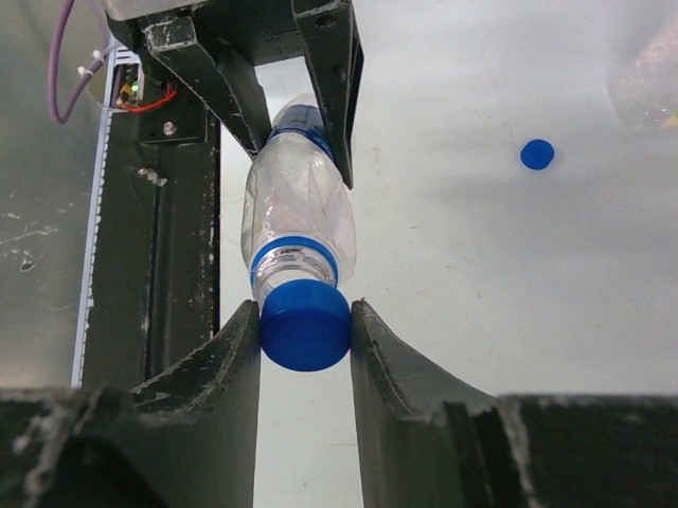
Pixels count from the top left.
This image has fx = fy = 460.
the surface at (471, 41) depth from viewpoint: 21.1 in
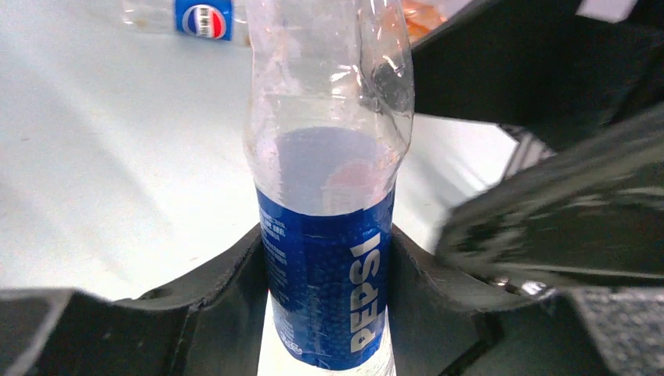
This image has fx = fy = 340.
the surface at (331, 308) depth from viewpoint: 4.2 in
